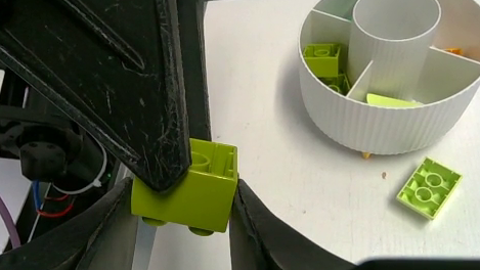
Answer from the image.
Input: To crop away whatever lies beyond the lime-green brick near column 321, row 56, on the side opposite the lime green lego near column 431, row 184, which edge of the image would you trim, left or right?
Output: left
Input: Assuming x increases rightward, does the lime-green brick near column 321, row 56 have a larger x-coordinate than the image's centre pixel?
Output: yes
Input: On a round trip from its current spot to the lime green lego near column 431, row 184 and back, does the gripper's outbound leg head left in the camera view?
Output: no
